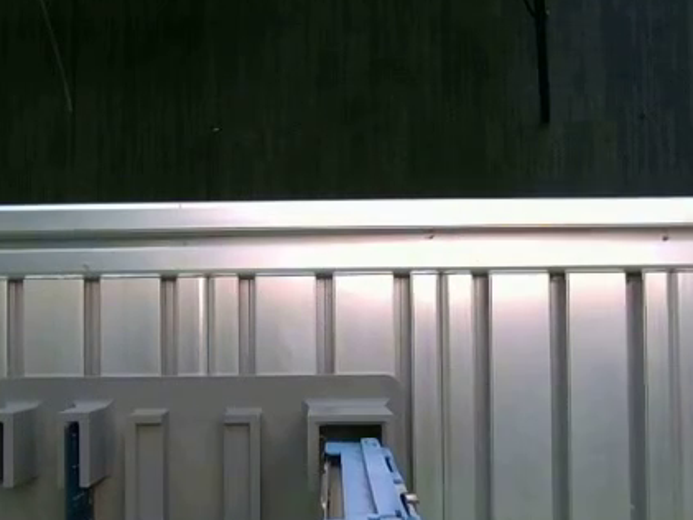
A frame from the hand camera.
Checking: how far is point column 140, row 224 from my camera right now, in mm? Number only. 328
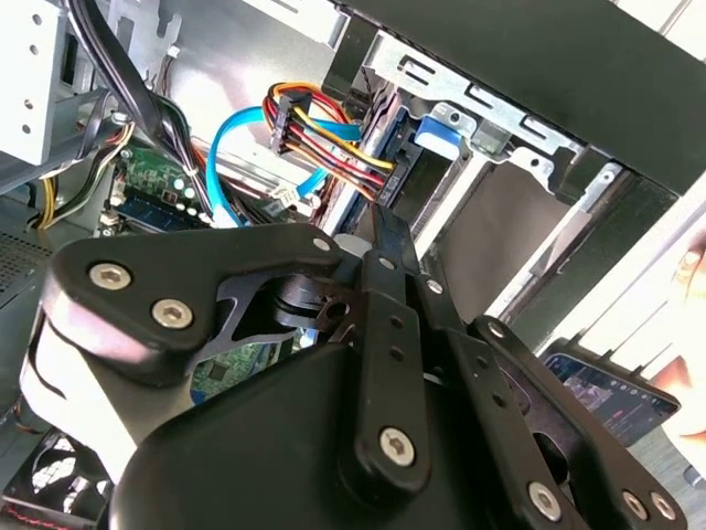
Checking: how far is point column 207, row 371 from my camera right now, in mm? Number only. 423
